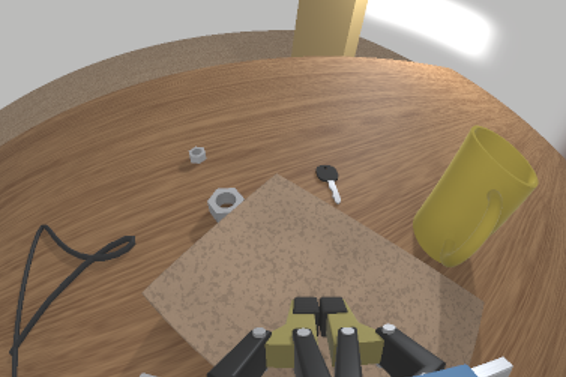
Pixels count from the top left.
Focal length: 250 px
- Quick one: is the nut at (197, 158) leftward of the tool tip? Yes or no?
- yes
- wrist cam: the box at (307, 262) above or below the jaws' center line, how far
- Just 1.5 centimetres up.
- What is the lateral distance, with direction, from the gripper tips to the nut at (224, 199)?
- Looks like 7.0 centimetres to the left.
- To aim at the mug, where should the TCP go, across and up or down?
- 11.3 centimetres to the right and 5.2 centimetres up.
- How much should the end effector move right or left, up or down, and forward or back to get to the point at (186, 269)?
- 7.0 centimetres to the left, 1.3 centimetres up and 1.5 centimetres forward, gripper frame.
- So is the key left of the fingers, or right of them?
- Pretty sure it's right.
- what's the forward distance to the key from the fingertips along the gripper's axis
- About 13.6 centimetres.
